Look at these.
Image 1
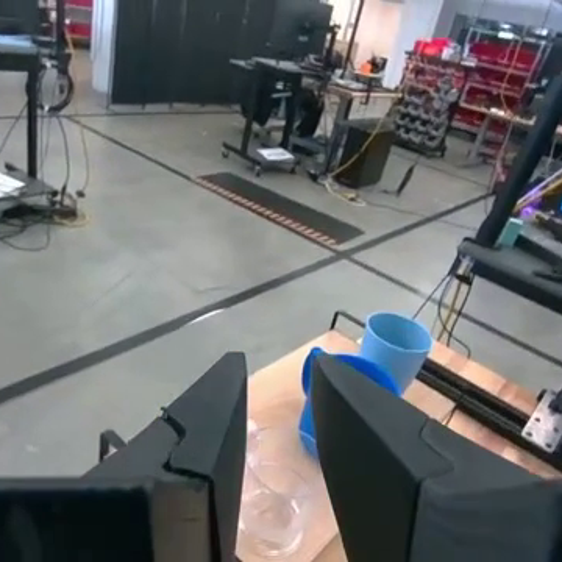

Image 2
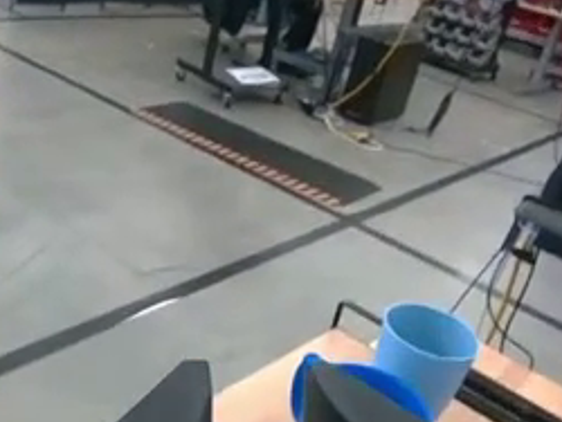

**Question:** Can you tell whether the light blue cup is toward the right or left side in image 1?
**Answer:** right

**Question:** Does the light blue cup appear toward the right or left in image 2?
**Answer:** right

